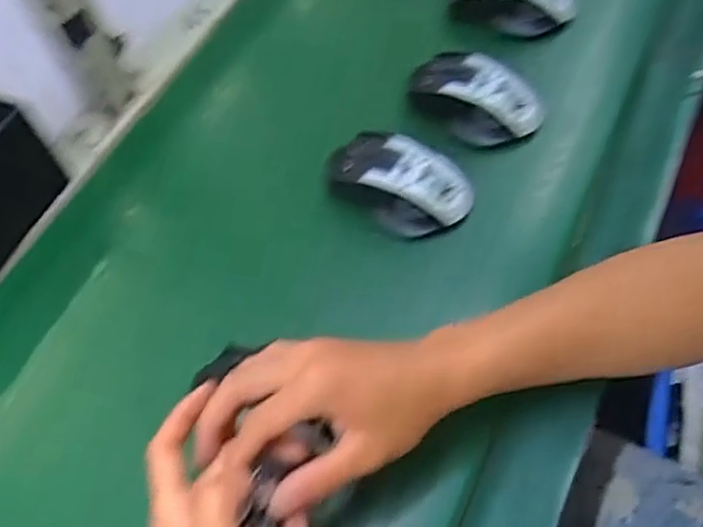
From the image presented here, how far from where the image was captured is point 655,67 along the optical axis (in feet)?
1.958

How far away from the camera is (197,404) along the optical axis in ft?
1.281

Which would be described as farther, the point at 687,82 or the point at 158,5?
the point at 158,5

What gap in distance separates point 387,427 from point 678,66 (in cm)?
42.1

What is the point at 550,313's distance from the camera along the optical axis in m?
0.413

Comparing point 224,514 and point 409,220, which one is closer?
point 224,514

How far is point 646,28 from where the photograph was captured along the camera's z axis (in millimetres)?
656

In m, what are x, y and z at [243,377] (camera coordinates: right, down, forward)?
(-0.060, 0.064, 0.387)

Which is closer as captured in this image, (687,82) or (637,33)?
(687,82)

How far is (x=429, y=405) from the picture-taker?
0.384m

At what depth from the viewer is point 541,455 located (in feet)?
1.377

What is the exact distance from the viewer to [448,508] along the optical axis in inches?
16.39

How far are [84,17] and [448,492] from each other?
0.461 meters

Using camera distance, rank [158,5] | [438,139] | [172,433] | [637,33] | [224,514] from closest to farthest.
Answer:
[224,514]
[172,433]
[438,139]
[637,33]
[158,5]

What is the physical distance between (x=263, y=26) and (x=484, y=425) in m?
0.531

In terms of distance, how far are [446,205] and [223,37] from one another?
14.55 inches

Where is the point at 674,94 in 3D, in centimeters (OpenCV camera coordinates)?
(26.8, -14.0, 57.2)

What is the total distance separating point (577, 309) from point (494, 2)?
0.347 m

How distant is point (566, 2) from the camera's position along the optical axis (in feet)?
2.120

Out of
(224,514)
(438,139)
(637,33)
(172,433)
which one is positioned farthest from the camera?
(637,33)

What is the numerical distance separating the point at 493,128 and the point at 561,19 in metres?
0.163

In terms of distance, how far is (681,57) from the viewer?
1.944 ft

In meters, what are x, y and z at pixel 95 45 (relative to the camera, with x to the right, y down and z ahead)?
(-0.213, -0.182, 0.575)
